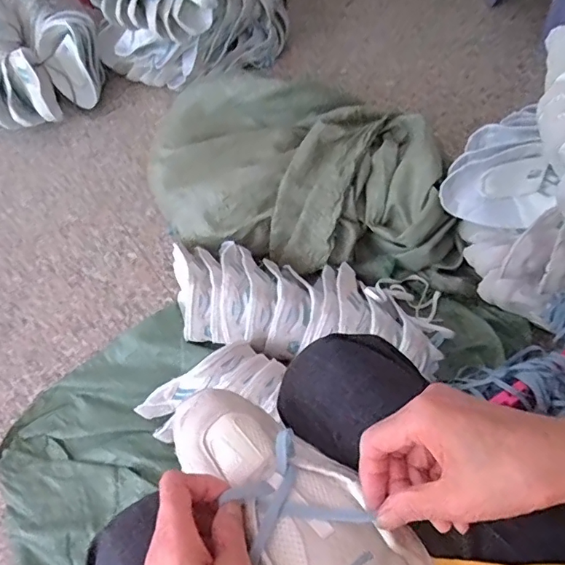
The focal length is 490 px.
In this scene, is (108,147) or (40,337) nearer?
(40,337)

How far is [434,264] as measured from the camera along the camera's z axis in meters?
0.945

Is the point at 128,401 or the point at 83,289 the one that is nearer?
the point at 128,401

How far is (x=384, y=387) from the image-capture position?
39.7 cm

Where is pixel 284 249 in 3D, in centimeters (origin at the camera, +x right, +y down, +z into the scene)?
(0.4, -6.6, 97.3)

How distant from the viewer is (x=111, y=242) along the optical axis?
110.8 cm

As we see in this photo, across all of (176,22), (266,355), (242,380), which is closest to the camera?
(242,380)

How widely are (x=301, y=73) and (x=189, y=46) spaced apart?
0.344 metres

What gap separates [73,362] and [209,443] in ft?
2.206

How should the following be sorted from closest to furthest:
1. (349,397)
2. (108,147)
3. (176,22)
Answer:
(349,397), (176,22), (108,147)

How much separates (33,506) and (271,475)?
618 millimetres

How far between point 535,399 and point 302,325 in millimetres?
375

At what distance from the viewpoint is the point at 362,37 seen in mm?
1443

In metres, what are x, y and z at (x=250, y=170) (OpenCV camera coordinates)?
(-0.061, -0.217, 0.942)

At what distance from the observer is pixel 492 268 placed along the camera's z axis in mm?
908

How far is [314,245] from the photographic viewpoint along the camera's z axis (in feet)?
3.116

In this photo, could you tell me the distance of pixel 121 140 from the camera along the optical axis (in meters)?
1.277

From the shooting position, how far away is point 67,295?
1.031 metres

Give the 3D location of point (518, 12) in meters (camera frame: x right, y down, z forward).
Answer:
(0.718, -0.819, 1.480)

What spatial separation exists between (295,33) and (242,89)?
23.09 inches

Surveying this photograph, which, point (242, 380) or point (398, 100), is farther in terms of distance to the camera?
point (398, 100)

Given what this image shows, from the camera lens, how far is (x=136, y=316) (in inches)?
39.39

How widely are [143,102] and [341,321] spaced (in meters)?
0.930
